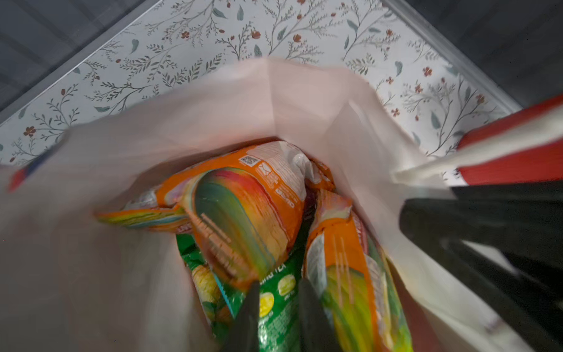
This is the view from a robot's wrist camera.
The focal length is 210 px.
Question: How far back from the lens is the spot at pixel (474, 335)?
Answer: 8.4 centimetres

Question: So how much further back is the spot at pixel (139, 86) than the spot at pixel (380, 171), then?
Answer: 26.8 centimetres

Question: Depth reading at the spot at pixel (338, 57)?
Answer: 36.9 centimetres

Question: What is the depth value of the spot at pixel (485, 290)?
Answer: 6.9 centimetres

